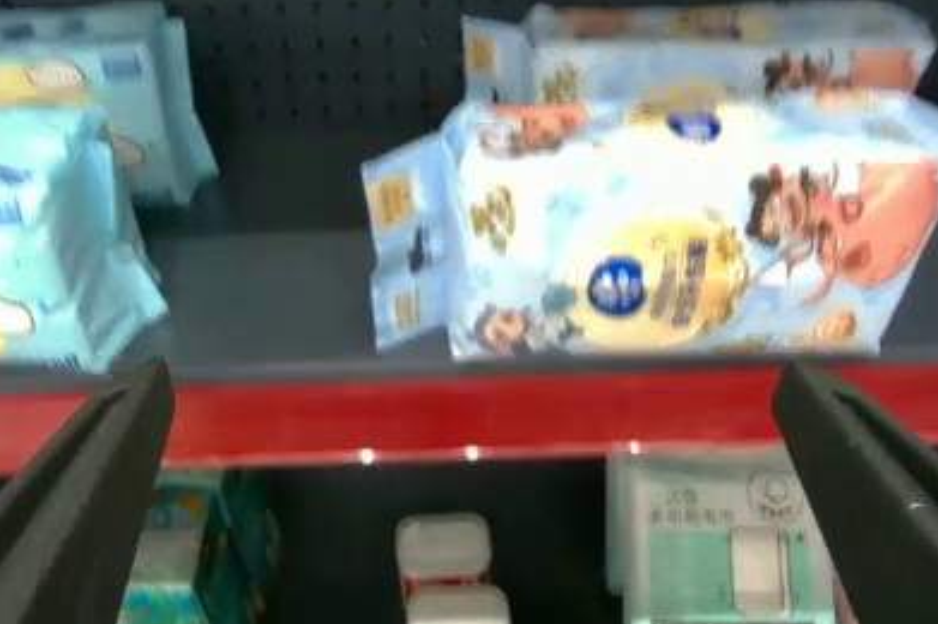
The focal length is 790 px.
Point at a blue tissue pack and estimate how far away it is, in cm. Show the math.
Location: (598, 226)
Edges: (373, 229), (937, 219)
Apparent size = sqrt((937 - 373)**2 + (229 - 219)**2) = 564 px
Physical size ~ 24.5 cm
Distance from the camera = focal length * physical size / apparent size = 790 * 24.5 / 564 = 34.3 cm
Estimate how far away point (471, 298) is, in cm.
35.8
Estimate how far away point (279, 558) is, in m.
0.769
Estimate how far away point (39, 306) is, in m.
0.358
